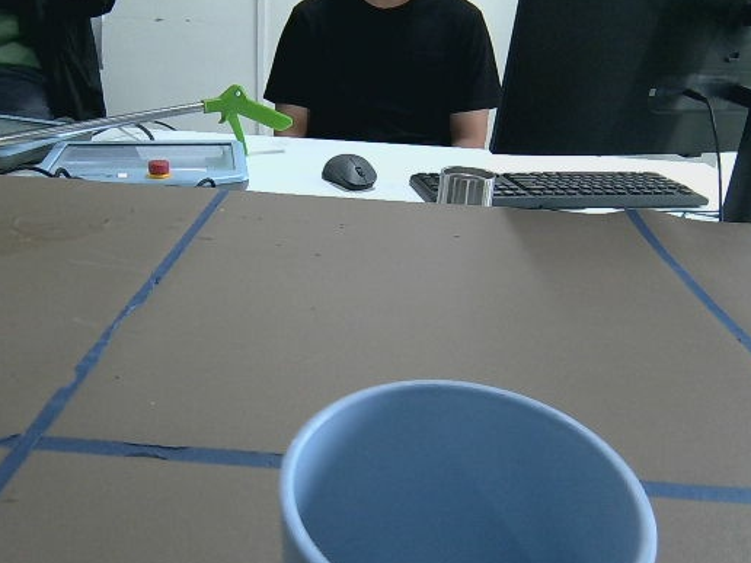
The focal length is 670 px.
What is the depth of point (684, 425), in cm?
34.7
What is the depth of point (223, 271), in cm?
49.6
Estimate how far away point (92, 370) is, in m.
0.37
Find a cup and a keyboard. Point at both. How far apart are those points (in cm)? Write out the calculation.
Cup: pixel (467, 520), depth ≈ 18.5 cm
Keyboard: pixel (565, 189), depth ≈ 102.8 cm
Difference across the image ≈ 37.2 cm
Depth difference = 102.8 - 18.5 = 84.3 cm
Distance = √(difference across the image² + depth difference²) = √(37.2² + 84.3²) = 92.1 cm
